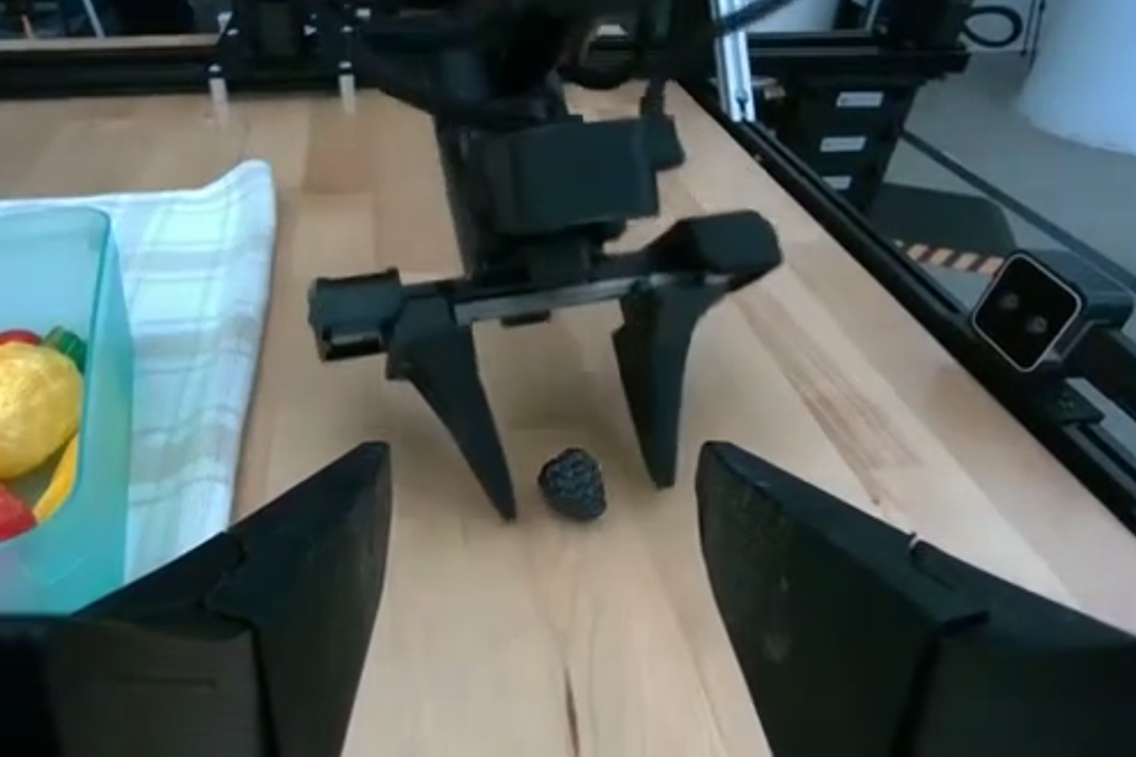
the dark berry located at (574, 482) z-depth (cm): 27.8
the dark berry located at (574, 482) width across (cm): 2.2
